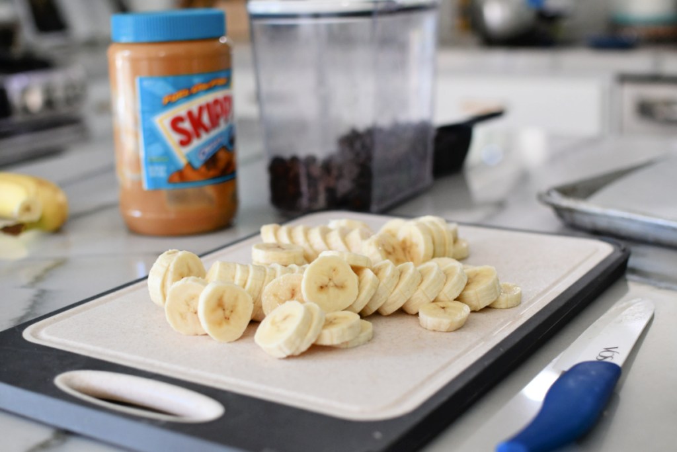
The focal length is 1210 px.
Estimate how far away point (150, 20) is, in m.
0.873
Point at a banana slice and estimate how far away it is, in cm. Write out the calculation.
Pixel: (225, 311)
Opposite edges: (219, 282), (231, 341)
Size in the image = √((231 - 219)² + (341 - 282)²) = 60 px
Physical size ≈ 3.5 cm
Depth = focal length · physical size / size in the image = 1210 · 3.5 / 60 = 70.6 cm
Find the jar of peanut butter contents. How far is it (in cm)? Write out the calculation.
Pixel: (173, 120)
Opposite edges: (167, 10), (179, 234)
Size in the image = √((179 - 167)² + (234 - 10)²) = 224 px
Physical size ≈ 16.7 cm
Depth = focal length · physical size / size in the image = 1210 · 16.7 / 224 = 90.2 cm
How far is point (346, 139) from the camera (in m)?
0.995
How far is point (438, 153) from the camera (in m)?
1.159
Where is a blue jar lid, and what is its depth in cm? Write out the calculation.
Pixel: (167, 26)
Opposite edges: (112, 28), (224, 22)
Size in the image = √((224 - 112)² + (28 - 22)²) = 112 px
Physical size ≈ 8.2 cm
Depth = focal length · physical size / size in the image = 1210 · 8.2 / 112 = 88.6 cm
